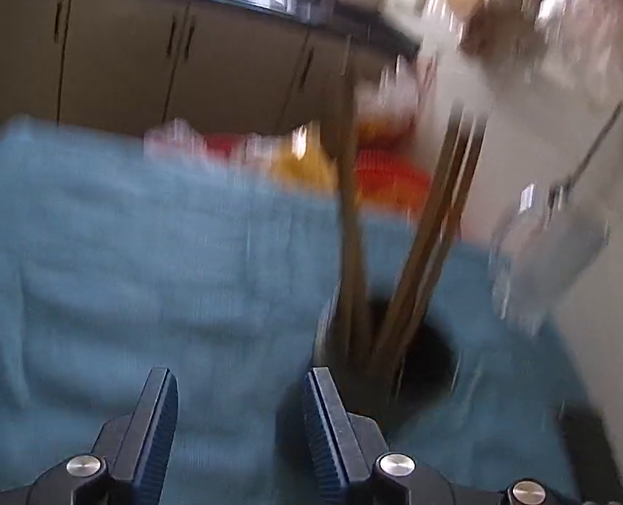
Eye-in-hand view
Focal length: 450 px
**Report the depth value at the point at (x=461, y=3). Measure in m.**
Approx. 0.883 metres

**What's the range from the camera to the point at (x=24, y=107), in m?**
Approx. 1.221 metres

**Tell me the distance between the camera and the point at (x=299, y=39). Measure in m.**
Approx. 1.235 metres

